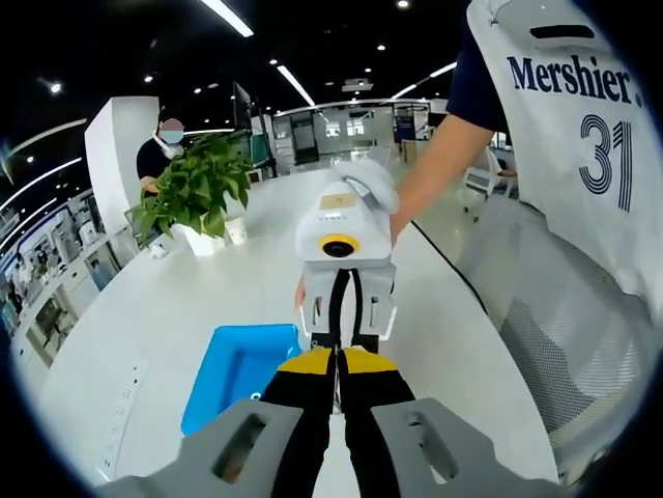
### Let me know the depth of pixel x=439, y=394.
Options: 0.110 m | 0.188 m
0.188 m

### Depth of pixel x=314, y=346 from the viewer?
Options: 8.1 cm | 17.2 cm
17.2 cm

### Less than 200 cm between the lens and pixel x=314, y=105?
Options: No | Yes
No

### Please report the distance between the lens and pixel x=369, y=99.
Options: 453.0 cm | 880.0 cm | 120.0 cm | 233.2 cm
453.0 cm

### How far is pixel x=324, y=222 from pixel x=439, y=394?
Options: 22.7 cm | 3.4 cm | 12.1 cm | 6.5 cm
22.7 cm

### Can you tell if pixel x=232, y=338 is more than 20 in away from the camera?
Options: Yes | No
No

